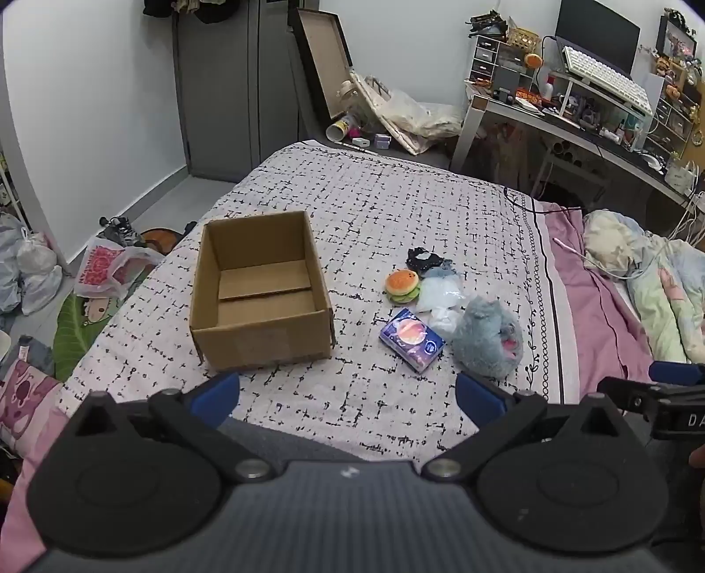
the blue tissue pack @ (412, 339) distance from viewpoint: 40.4 cm.
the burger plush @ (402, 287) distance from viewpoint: 46.1 cm.
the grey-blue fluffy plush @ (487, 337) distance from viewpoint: 36.4 cm.
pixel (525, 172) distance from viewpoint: 102.6 cm.
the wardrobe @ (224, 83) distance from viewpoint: 126.4 cm.
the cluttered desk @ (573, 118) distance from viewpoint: 79.5 cm.
